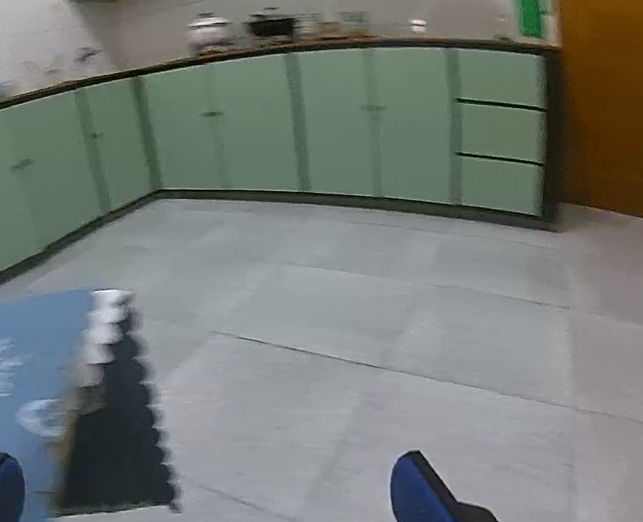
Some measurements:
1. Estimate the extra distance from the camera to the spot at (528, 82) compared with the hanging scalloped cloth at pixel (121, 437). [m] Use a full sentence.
In this image, the spot at (528, 82) is behind the hanging scalloped cloth at pixel (121, 437) by roughly 1.17 metres.
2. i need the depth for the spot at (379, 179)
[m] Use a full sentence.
From where the picture was taken, the spot at (379, 179) is about 2.18 metres away.
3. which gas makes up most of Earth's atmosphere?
nitrogen
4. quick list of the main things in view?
green cabinets, countertop, pots, grey floor, scalloped-edge item
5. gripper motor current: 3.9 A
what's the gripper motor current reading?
The gripper motor current is 3.9 A.
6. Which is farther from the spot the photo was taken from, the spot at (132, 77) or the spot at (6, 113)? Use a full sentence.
In this photo, of the spot at (132, 77) and the spot at (6, 113), the more distant one is the spot at (132, 77).
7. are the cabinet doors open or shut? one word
Shut
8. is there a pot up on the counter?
Yes, there's at least one pot on the counter.
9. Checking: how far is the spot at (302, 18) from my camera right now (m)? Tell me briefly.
The camera depth at the spot at (302, 18) is 2.12 metres.
